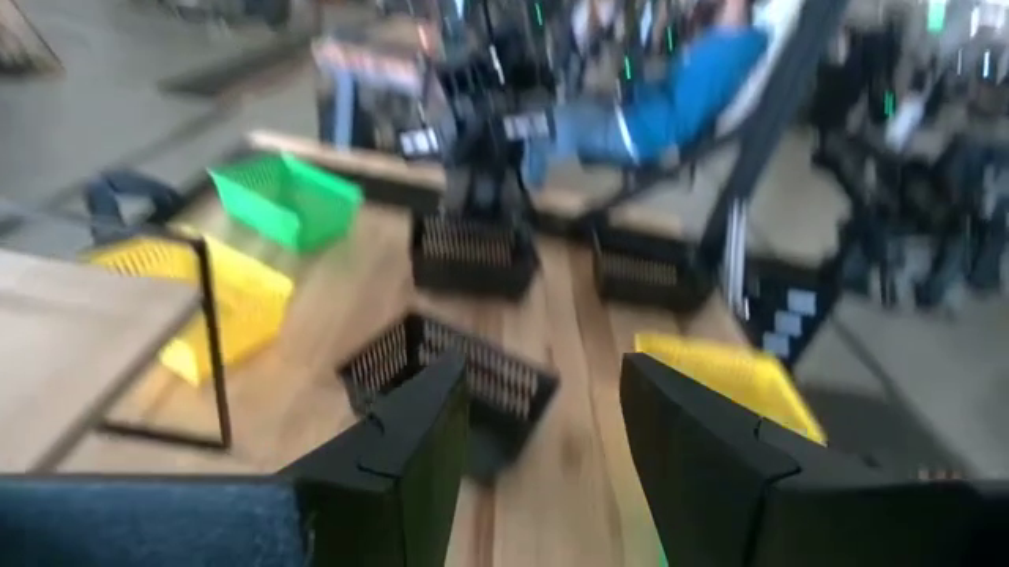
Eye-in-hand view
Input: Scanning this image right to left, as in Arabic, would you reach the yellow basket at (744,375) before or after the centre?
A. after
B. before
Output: B
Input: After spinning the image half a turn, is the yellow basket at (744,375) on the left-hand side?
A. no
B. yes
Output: B
